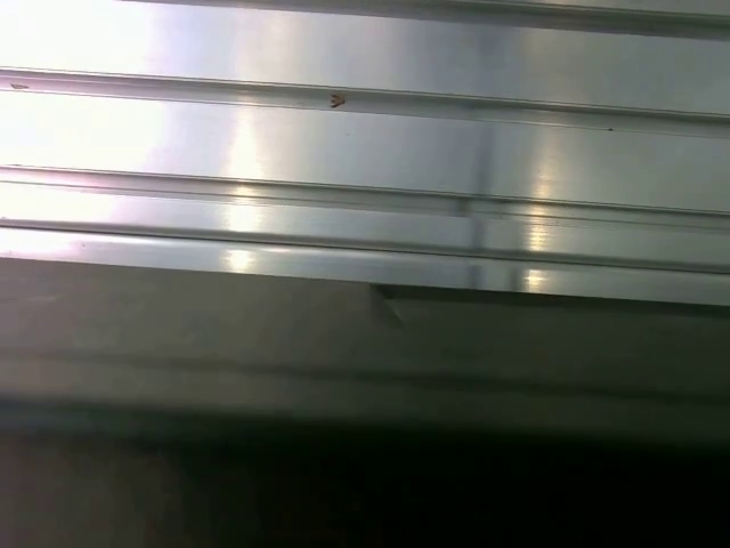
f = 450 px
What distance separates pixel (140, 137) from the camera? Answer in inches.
Pixel (140, 137) sits about 7.7 in away.

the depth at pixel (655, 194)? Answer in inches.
7.9 in or so.

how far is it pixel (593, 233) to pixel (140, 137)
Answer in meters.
0.209 m

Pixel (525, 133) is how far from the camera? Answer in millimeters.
Approximately 194 mm.

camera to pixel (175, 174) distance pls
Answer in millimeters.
197 mm from the camera.

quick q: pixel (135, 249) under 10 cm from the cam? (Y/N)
N.

